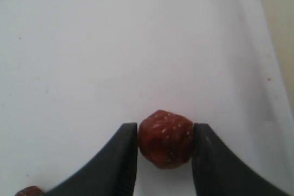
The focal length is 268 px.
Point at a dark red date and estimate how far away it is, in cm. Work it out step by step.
Location: (166, 138)
Edges: (164, 169), (167, 111)
Apparent span = √((167 − 164)² + (169 − 111)²) = 58 px
Real span ≈ 2.5 cm
Distance from the camera = focal length × real span / apparent span = 268 × 2.5 / 58 = 11.6 cm
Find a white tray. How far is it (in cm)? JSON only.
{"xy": [100, 34], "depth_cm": 12.8}
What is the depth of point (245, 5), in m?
0.11
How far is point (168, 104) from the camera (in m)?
0.13
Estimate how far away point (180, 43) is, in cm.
12.2
